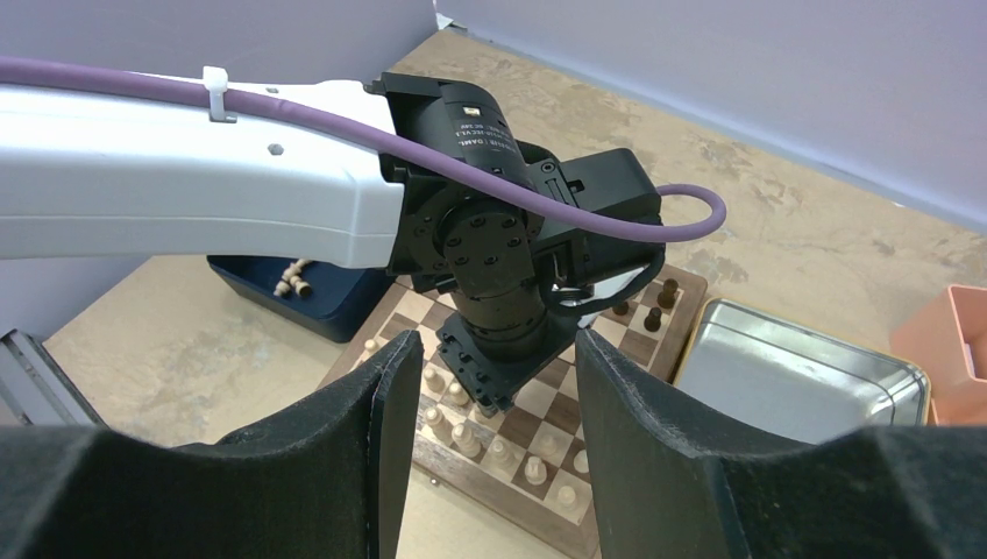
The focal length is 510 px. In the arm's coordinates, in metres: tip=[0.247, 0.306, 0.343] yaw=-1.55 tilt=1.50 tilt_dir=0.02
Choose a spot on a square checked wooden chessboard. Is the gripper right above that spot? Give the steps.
Square checked wooden chessboard: at (539, 430)
Spot straight below the gripper: (544, 523)
Gap right in the picture ≈ 0.000 m
Gap up in the picture ≈ 0.075 m
Picture right, in the arm's axes = (cos(yaw), sin(yaw)) = (cos(-1.55), sin(-1.55)) = (0.021, -1.000)
Picture up, in the arm's axes = (-sin(yaw), cos(yaw)) = (1.000, 0.021)
Move = gap right × picture right + gap up × picture up = 0.000 × (0.021, -1.000) + 0.075 × (1.000, 0.021) = (0.075, 0.002) m
Target = tip + move = (0.247, 0.306) + (0.075, 0.002) = (0.322, 0.308) m
Distance to move = √(0.075² + 0.002²) = 0.075 m
Lined up (within 0.02 m)? 0.075 ≥ 0.02, so no
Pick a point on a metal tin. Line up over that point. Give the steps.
Metal tin: at (793, 381)
Spot straight below the gripper: (544, 523)
Gap right in the picture ≈ 0.236 m
Gap up in the picture ≈ 0.119 m
Picture right, in the arm's axes = (cos(yaw), sin(yaw)) = (cos(-1.55), sin(-1.55)) = (0.021, -1.000)
Picture up, in the arm's axes = (-sin(yaw), cos(yaw)) = (1.000, 0.021)
Move = gap right × picture right + gap up × picture up = 0.236 × (0.021, -1.000) + 0.119 × (1.000, 0.021) = (0.124, -0.234) m
Target = tip + move = (0.247, 0.306) + (0.124, -0.234) = (0.371, 0.072) m
Distance to move = √(0.124² + (-0.234)²) = 0.265 m
Lined up before the move (within 0.02 m)? 0.265 ≥ 0.02, so no
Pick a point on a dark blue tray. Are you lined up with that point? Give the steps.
Dark blue tray: at (347, 308)
Spot straight below the gripper: (544, 523)
Gap right in the picture ≈ -0.183 m
Gap up in the picture ≈ 0.195 m
Picture right, in the arm's axes = (cos(yaw), sin(yaw)) = (cos(-1.55), sin(-1.55)) = (0.021, -1.000)
Picture up, in the arm's axes = (-sin(yaw), cos(yaw)) = (1.000, 0.021)
Move = gap right × picture right + gap up × picture up = -0.183 × (0.021, -1.000) + 0.195 × (1.000, 0.021) = (0.191, 0.187) m
Target = tip + move = (0.247, 0.306) + (0.191, 0.187) = (0.438, 0.493) m
Distance to move = √(0.191² + 0.187²) = 0.267 m
Lined up (within 0.02 m)? 0.267 ≥ 0.02, so no
